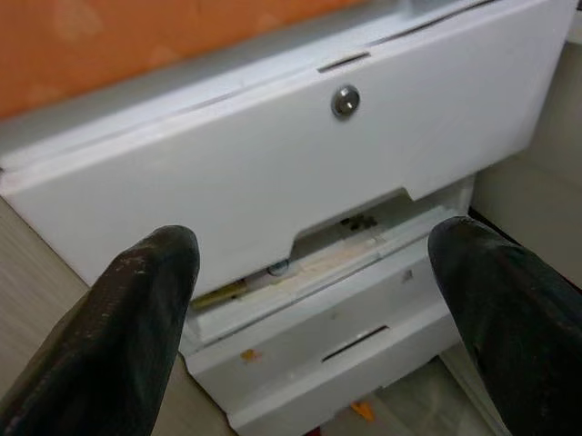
Measure the straight-line distance from the top drawer at <274, 173> to the small round lock at <345, 101>. [mm] Answer in a sentence. I'd say 67 millimeters.
Find the true width of the small round lock at <345, 101>. [mm] Tell me briefly. Best guess: 21 millimeters.
